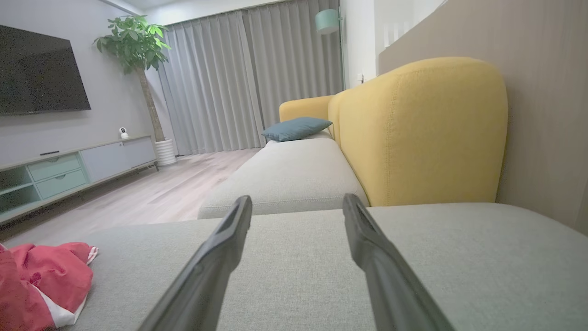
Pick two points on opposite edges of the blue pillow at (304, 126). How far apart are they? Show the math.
Real span ≈ 51.4 cm
Opposite edges: (267, 137), (327, 120)
Span in pixels = sqrt((327 - 267)^2 + (137 - 120)^2) = 62 px
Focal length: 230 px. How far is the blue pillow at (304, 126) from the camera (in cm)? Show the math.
Distance = focal length * real span / span in pixels = 230 * 51.4 / 62 = 190.7 cm
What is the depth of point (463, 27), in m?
0.679
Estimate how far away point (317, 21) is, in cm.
288.0
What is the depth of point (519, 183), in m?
0.526
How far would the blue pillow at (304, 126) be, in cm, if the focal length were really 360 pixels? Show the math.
Distance = focal length * real span / span in pixels = 360 * 51.4 / 62 = 298.5 cm
